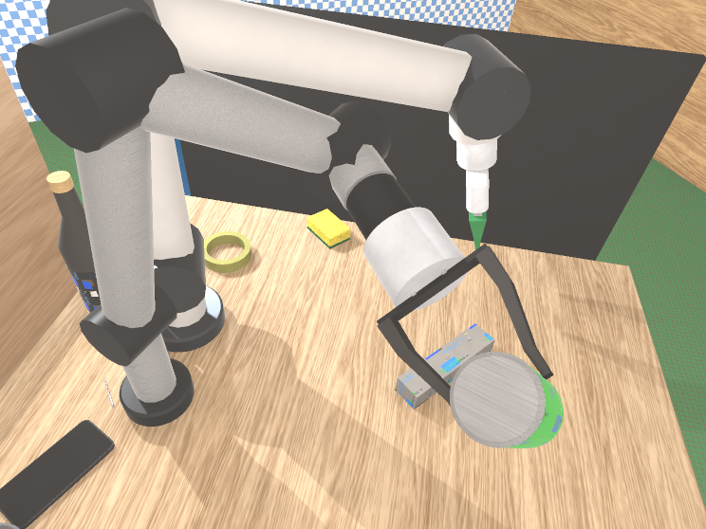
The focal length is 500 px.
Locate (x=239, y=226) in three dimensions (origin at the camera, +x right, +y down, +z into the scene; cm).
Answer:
(-25.0, -8.4, 109.9)

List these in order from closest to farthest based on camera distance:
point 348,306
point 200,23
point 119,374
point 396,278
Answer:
point 396,278 → point 200,23 → point 119,374 → point 348,306

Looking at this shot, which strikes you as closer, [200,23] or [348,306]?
[200,23]

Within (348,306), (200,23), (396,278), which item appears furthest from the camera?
(348,306)

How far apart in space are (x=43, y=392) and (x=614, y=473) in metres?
0.883

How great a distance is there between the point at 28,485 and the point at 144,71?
23.91 inches

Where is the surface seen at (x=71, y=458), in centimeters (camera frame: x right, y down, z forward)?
(-39.9, 27.5, 70.3)

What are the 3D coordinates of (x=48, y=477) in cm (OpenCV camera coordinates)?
(-41.9, 29.4, 68.2)

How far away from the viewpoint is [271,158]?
0.492 meters

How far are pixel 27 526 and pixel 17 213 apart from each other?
2.459 feet

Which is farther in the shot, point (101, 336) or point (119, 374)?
point (119, 374)

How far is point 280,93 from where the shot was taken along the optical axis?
1136 mm

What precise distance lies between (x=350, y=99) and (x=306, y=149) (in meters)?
0.670

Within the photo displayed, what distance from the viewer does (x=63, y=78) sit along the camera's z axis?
1.125 feet

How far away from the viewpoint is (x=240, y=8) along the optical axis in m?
0.558

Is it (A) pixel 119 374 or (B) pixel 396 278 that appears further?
(A) pixel 119 374

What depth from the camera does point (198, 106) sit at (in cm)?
41.3

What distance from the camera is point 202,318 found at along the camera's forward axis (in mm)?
865

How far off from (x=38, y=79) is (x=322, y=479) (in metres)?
0.595

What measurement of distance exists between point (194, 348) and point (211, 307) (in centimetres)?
7.7

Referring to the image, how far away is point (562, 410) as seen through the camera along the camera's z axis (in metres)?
0.426

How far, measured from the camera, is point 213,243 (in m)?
1.034

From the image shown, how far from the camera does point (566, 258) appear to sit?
1.090 metres
